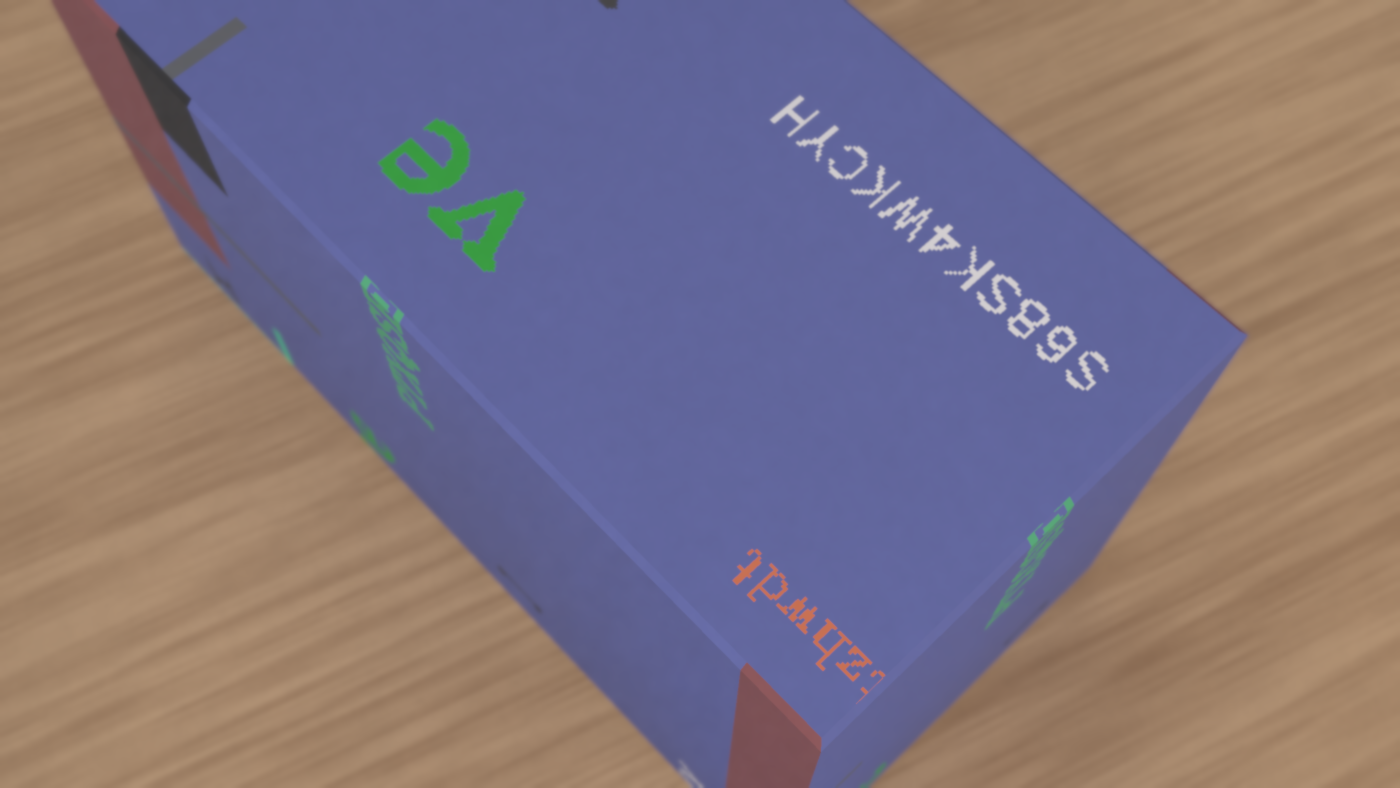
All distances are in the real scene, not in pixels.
The distance from pixel (913, 31) to pixel (1099, 376) is 12.3 centimetres.
The distance from pixel (442, 25) to pixel (73, 314) is 9.9 centimetres.
The distance from pixel (1164, 115) to pixel (626, 192) is 12.7 centimetres.
Between pixel (913, 31) and pixel (442, 25), the object deeper in the scene is pixel (913, 31).
From the viewpoint of this photo, pixel (1164, 115) is 27.5 centimetres away.
Between pixel (73, 314) and pixel (505, 389), the one lying at greater depth is pixel (73, 314).
From the look of it, pixel (626, 192) is 18.1 centimetres from the camera.
The distance from the camera to pixel (1099, 376) is 17.3 centimetres.
